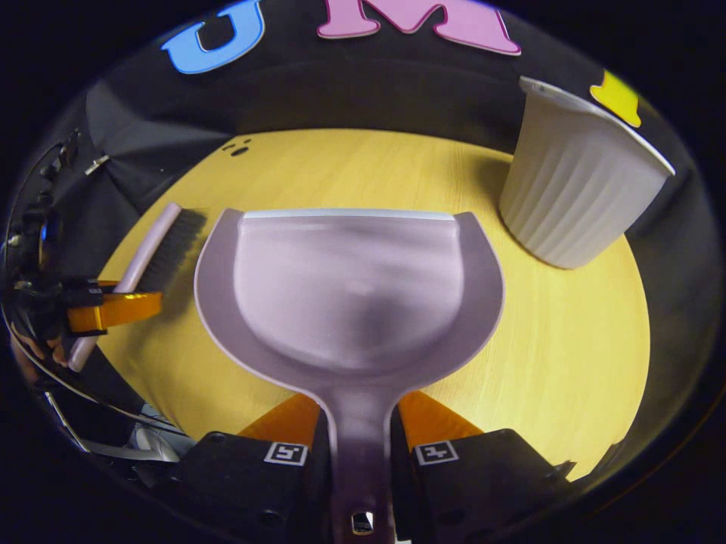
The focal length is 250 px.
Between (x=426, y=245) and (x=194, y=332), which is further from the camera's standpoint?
(x=194, y=332)

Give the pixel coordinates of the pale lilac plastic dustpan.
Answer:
(349, 291)

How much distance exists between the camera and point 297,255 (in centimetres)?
19.2

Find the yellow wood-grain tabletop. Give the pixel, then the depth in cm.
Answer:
[553, 340], 21.9 cm

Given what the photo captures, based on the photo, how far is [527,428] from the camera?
165 mm

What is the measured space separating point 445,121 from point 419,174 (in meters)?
0.155

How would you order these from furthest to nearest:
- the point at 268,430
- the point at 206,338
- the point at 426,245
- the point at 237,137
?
the point at 237,137 > the point at 206,338 > the point at 426,245 > the point at 268,430

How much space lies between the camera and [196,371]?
0.719 ft

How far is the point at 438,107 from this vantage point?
0.342 metres

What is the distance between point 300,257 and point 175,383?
10.13 inches

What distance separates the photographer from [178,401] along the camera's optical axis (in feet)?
0.634

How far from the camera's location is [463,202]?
1.141ft

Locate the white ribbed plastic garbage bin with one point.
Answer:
(572, 189)

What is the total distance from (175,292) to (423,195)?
419 mm

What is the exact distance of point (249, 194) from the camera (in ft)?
1.276

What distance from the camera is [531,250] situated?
11.01 inches

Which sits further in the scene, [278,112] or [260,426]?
[278,112]

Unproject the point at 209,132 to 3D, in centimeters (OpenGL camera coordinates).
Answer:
(-44.4, 46.8, -48.6)

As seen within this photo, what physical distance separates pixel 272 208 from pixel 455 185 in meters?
0.309

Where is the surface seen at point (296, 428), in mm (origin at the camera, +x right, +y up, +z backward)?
(-29, -79, -85)
